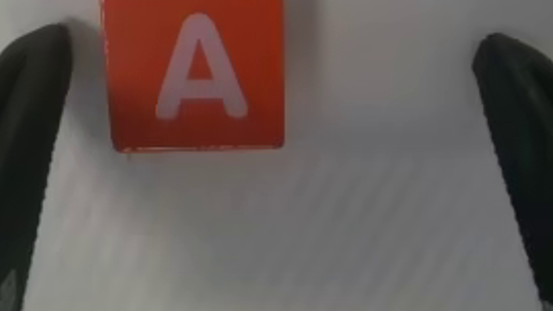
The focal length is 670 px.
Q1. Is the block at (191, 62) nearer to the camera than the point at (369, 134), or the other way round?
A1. The block at (191, 62) is the nearer one.

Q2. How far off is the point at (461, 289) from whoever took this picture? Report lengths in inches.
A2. About 5.7 inches from the camera.

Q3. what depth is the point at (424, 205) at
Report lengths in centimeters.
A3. Depth: 13.7 centimeters.

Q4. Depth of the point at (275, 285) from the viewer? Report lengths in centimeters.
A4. Approximately 14.2 centimeters.

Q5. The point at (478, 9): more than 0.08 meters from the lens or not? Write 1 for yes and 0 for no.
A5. 1

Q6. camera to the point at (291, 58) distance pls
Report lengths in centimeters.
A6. Roughly 12.5 centimeters from the viewpoint.

